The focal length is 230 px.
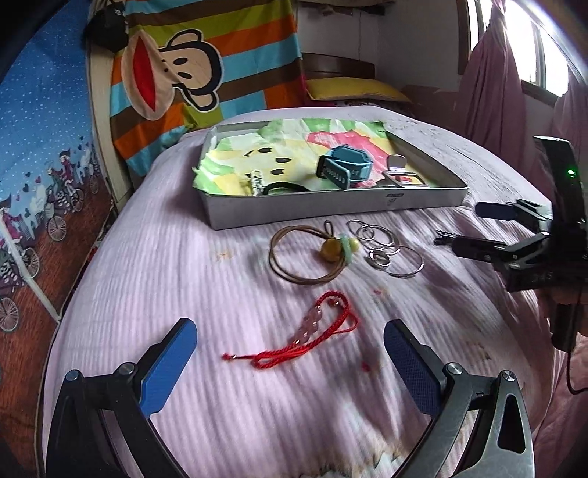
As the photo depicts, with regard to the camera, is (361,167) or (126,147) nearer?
(361,167)

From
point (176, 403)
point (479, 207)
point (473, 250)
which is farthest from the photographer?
point (479, 207)

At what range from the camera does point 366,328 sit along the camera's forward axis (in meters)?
0.12

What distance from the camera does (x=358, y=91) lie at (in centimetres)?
102.3

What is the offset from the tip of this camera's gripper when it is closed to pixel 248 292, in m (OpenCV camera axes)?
(-0.026, -0.012, 0.006)

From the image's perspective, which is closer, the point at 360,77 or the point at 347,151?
the point at 347,151

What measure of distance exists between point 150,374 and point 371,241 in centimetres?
19.4

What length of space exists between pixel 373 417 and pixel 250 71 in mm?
1661

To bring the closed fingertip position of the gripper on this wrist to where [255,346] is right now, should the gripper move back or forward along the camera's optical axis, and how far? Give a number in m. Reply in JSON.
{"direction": "back", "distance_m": 0.020}

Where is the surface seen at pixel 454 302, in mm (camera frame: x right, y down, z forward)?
(124, 35, 136)

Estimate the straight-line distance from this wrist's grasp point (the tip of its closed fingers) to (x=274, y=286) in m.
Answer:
0.02

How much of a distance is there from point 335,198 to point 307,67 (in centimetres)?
171.4

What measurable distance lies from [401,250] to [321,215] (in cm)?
8.3

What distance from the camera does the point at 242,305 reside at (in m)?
0.13

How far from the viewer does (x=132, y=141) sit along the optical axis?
3.075ft

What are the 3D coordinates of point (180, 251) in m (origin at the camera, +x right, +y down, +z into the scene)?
(-0.080, -0.004, 0.150)

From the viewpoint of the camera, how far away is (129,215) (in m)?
0.18

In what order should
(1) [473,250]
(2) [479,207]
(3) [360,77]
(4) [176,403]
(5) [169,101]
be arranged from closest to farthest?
1. (4) [176,403]
2. (1) [473,250]
3. (2) [479,207]
4. (5) [169,101]
5. (3) [360,77]

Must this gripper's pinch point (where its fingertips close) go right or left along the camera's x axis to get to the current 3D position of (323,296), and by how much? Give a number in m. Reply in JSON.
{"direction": "right", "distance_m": 0.020}

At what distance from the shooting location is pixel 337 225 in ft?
0.68

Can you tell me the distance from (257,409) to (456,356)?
0.12 metres

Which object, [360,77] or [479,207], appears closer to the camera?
[479,207]

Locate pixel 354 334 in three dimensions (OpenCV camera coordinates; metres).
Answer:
(0.037, 0.044, 0.121)

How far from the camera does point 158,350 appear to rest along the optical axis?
0.07 meters

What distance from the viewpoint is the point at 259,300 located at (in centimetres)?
13.3

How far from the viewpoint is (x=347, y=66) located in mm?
1269

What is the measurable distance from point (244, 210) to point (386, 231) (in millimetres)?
138
